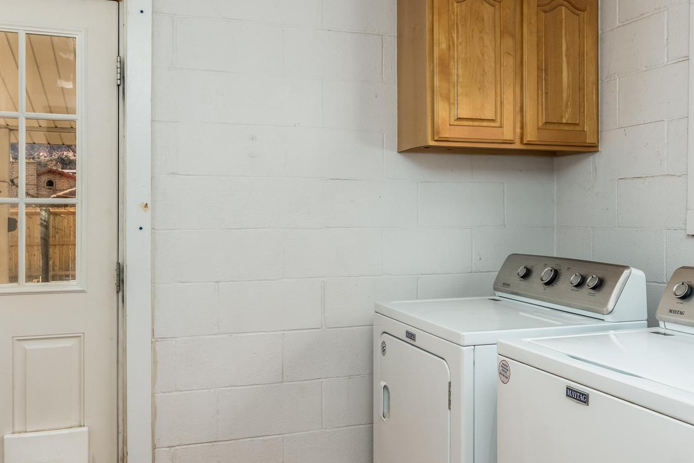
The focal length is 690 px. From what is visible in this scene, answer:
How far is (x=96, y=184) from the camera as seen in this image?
2462 mm

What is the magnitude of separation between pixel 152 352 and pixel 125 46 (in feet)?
3.56

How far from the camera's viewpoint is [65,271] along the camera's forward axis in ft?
8.03

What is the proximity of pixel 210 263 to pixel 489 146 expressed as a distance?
1.13 meters

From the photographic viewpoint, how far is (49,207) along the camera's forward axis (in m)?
2.43

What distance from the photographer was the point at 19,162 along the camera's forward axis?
2.39 m

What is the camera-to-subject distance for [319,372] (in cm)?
269

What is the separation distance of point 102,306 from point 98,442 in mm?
482

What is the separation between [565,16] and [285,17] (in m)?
1.09

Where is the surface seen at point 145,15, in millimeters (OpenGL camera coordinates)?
(-704, 761, -2439)

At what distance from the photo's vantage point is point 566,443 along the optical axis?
151 centimetres

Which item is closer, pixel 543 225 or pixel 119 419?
pixel 119 419

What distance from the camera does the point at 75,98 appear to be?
2.43 metres

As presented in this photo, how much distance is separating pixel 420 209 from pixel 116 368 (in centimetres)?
130

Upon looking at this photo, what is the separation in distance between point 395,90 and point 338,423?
4.41 ft

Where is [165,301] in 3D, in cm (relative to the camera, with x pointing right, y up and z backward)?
(-65, -25, -251)

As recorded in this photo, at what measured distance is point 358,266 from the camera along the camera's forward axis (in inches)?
107

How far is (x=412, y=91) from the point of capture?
2611 millimetres

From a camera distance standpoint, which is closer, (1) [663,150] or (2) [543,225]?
(1) [663,150]

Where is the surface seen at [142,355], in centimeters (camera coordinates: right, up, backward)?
(-72, -44, -247)
